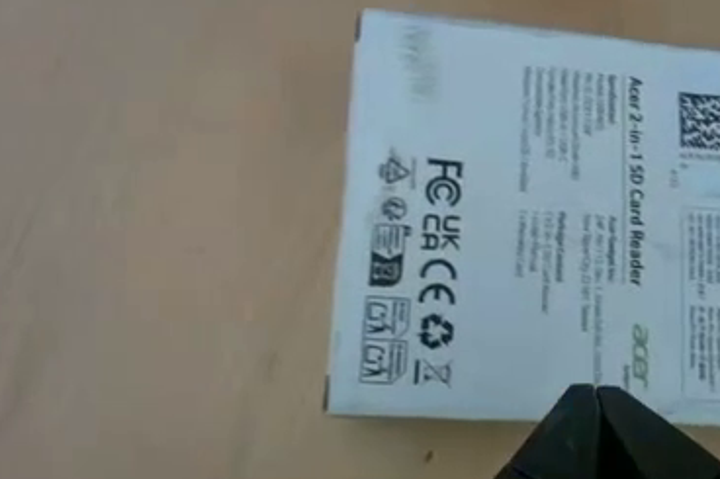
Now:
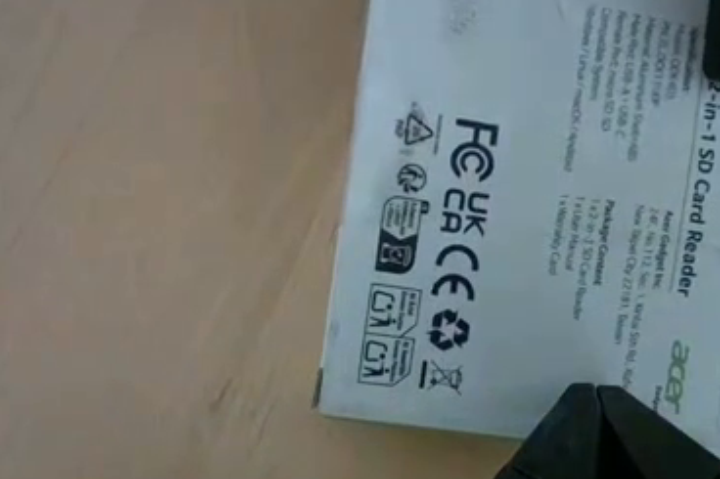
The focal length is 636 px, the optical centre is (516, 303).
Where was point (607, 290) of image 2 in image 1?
[569, 286]
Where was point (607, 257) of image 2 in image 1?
[565, 258]
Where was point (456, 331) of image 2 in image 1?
[442, 331]
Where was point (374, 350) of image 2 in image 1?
[373, 354]
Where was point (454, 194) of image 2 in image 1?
[431, 218]
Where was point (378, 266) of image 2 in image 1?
[371, 282]
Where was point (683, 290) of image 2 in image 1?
[635, 280]
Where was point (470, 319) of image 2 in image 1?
[453, 320]
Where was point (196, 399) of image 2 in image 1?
[232, 402]
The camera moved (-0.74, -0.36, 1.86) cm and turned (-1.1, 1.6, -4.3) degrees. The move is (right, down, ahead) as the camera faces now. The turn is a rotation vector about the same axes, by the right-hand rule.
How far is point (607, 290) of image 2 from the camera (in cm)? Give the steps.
In image 1: (569, 286)
Lens distortion: small
Without the rotation = (569, 286) rotated by (1.1, -1.6, 4.3) degrees = (553, 277)
Parallax in x = 553 - 607 = -54 px
Pixels from centre = 553 - 516 = 37 px
Depth = (focal length · move right - pixels from centre · move ahead) / parallax = (636 · (-0.74) - 37 · 1.86) / (-54) = (-470.64 - 68.82) / (-54) = -539.46 / (-54) = 10.0 cm
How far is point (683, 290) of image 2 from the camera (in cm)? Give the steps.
In image 1: (635, 280)
Lens distortion: small
Without the rotation = (635, 280) rotated by (1.1, -1.6, 4.3) degrees = (619, 276)
Parallax in x = 619 - 683 = -64 px
Pixels from centre = 619 - 516 = 103 px
Depth = (focal length · move right - pixels from centre · move ahead) / parallax = (636 · (-0.74) - 103 · 1.86) / (-64) = (-470.64 - 191.58) / (-64) = -662.22 / (-64) = 10.3 cm
